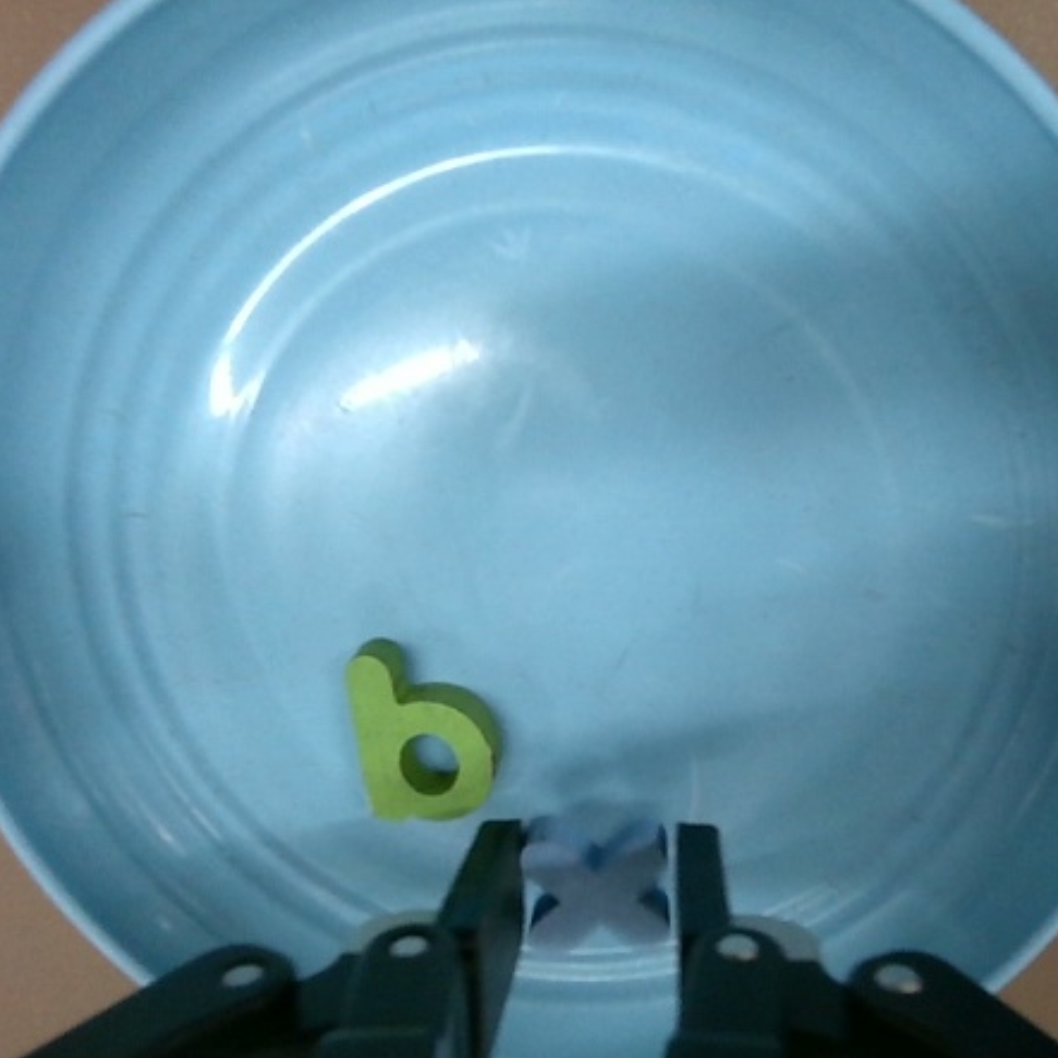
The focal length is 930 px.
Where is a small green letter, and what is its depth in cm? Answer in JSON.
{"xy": [393, 712], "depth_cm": 16.1}
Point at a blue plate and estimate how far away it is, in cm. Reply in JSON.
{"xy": [680, 353], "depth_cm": 15.3}
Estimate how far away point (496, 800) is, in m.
0.173
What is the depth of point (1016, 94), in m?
0.120
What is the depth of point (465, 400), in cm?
15.6
